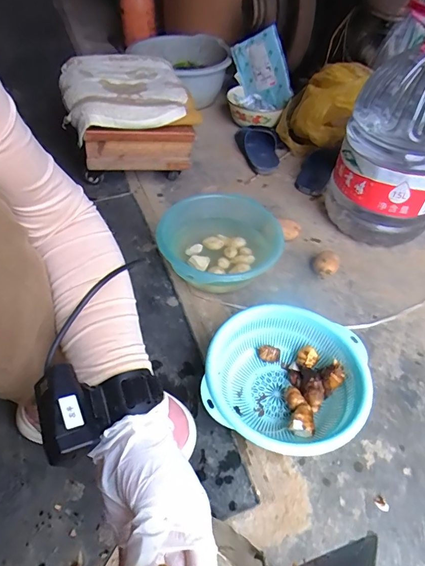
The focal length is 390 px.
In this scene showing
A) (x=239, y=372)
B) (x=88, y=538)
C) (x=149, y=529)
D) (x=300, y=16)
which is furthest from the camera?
(x=300, y=16)

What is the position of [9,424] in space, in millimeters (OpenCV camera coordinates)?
(-291, 203, 562)

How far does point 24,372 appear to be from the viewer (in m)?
0.338

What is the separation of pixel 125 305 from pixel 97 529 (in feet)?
1.064

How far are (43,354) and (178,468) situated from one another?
0.161 m

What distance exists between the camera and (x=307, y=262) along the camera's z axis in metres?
0.841

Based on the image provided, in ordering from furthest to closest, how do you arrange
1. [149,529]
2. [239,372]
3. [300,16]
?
1. [300,16]
2. [239,372]
3. [149,529]

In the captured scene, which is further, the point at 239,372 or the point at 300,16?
the point at 300,16

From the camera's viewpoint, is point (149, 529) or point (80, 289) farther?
point (80, 289)

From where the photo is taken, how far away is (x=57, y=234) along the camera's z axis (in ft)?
1.110

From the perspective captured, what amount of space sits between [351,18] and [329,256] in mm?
521

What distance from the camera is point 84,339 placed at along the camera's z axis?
32.2 cm

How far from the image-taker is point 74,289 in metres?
0.334

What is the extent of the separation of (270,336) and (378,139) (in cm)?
42.4

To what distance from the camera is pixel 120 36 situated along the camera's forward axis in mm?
1542

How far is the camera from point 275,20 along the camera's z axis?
1.068 meters

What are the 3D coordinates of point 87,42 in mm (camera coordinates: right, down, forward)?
(-511, -987, 1603)

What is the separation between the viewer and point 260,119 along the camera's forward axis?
112.0cm

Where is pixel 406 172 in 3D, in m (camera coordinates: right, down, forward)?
(0.360, -0.205, 0.728)

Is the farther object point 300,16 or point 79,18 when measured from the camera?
point 79,18

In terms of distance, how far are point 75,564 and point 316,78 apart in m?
1.071

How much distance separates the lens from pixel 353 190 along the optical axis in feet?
2.640

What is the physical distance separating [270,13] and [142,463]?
3.899 ft
